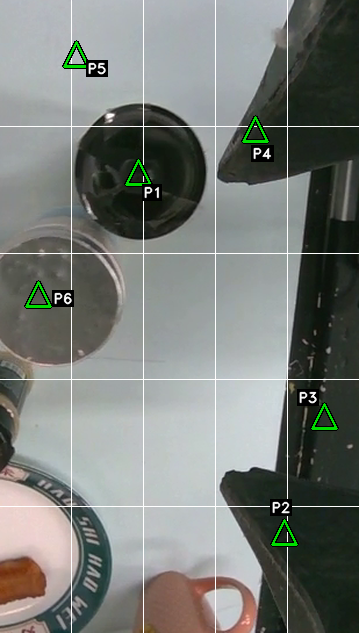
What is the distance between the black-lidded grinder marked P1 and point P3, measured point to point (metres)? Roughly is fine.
Roughly 0.27 m.
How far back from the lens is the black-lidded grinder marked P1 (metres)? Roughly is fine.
Roughly 0.23 m.
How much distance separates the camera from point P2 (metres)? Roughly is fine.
Roughly 0.10 m.
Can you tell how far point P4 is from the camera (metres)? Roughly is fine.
Roughly 0.11 m.
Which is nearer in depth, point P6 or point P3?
Point P6.
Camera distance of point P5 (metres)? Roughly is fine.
Roughly 0.31 m.
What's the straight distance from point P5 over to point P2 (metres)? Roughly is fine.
Roughly 0.31 m.
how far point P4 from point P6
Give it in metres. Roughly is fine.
Roughly 0.12 m.
